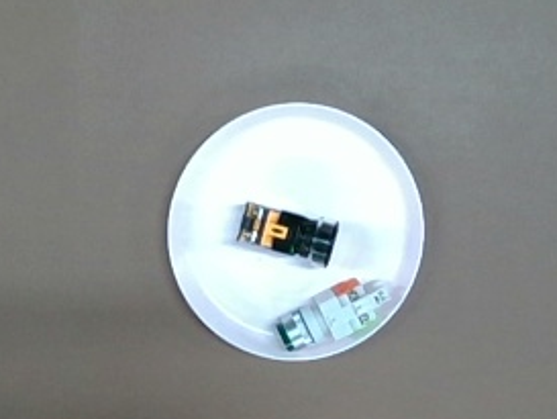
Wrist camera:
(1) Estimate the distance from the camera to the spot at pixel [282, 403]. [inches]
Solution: Somewhere near 23.3 inches.
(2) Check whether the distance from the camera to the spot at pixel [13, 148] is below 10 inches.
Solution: No
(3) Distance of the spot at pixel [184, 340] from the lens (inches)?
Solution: 23.1 inches.
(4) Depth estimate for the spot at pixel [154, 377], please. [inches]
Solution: 23.1 inches or so.
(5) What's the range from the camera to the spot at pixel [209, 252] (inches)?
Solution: I'd estimate 22.8 inches.
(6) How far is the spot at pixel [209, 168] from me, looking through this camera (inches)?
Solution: Depth: 22.6 inches.
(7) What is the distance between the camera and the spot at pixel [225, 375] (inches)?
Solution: 23.2 inches or so.
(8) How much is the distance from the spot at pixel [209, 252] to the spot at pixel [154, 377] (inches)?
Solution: ~4.1 inches
